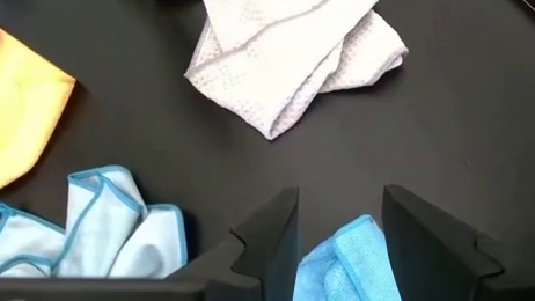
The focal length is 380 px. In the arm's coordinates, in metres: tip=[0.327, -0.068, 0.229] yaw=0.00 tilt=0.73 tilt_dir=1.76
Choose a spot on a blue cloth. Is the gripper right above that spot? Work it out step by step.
Blue cloth: at (344, 272)
Where the gripper would land: (358, 247)
Error right in the picture: about -0.012 m
Error up in the picture: about -0.018 m
Picture right, in the arm's axes = (cos(yaw), sin(yaw)) = (cos(0.00), sin(0.00)) = (1.000, 0.000)
Picture up, in the arm's axes = (-sin(yaw), cos(yaw)) = (0.000, 1.000)
Move = error right * picture right + error up * picture up = -0.012 * (1.000, 0.000) + (-0.018) * (0.000, 1.000) = (-0.012, -0.018) m
Goal = tip + move = (0.327, -0.068) + (-0.012, -0.018) = (0.315, -0.086) m
Length of the move = sqrt((-0.012)^2 + (-0.018)^2) = 0.022 m
Lined up (within 0.02 m)? 0.022 >= 0.02, so no
